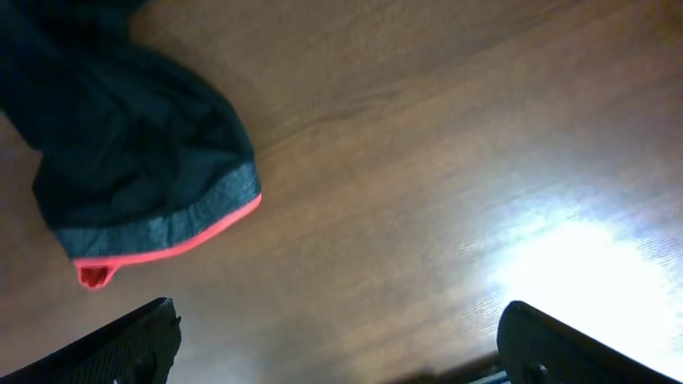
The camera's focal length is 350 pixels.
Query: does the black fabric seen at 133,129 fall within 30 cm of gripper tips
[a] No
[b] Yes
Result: a
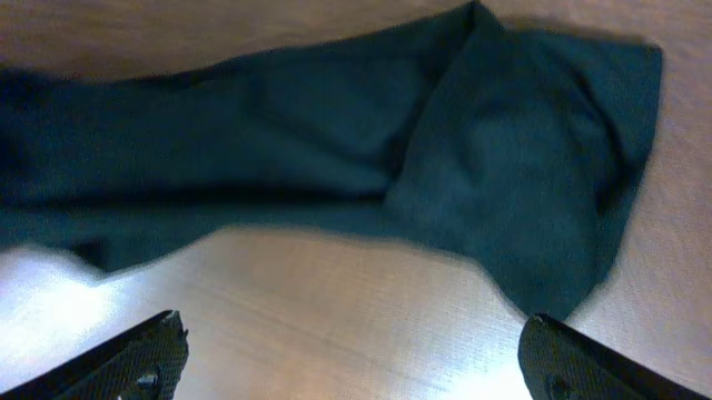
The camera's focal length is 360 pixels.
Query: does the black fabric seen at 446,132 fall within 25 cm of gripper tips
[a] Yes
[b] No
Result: a
